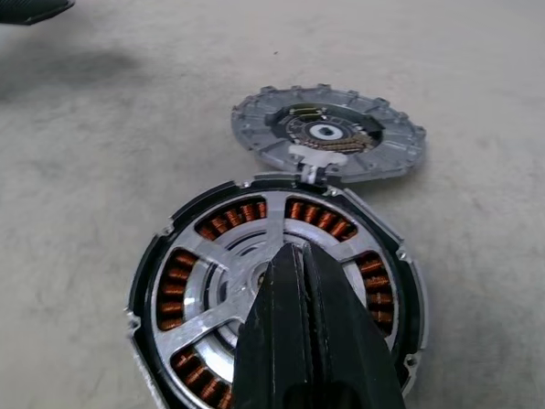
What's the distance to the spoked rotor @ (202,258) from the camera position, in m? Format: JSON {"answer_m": 0.106}
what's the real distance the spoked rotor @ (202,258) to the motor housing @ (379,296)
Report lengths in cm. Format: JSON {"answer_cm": 5.2}
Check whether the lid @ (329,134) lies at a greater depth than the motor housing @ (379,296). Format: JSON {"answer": true}
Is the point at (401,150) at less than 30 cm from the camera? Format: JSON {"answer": true}
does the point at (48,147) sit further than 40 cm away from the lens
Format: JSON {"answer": false}
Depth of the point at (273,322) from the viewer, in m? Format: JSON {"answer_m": 0.068}
